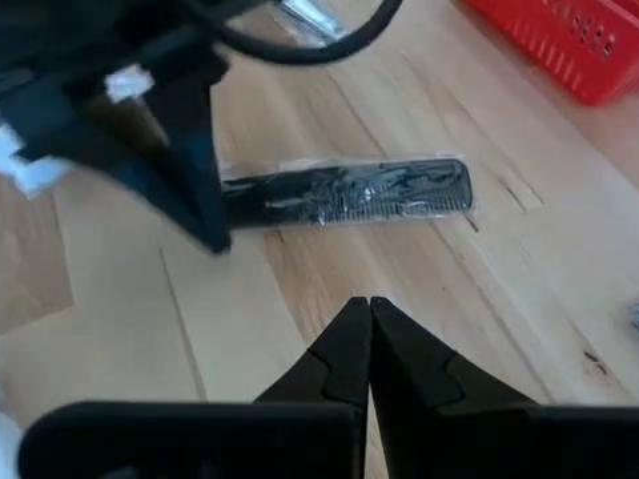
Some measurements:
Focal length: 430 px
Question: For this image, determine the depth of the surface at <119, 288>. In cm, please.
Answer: About 19.9 cm.

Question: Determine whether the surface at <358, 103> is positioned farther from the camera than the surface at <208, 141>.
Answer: yes

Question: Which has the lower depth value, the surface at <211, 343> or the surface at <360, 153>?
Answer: Closer: the surface at <211, 343>

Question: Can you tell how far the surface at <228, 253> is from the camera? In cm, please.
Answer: Roughly 20.3 cm.

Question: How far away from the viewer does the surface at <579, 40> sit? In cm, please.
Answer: Looks like 21.1 cm.

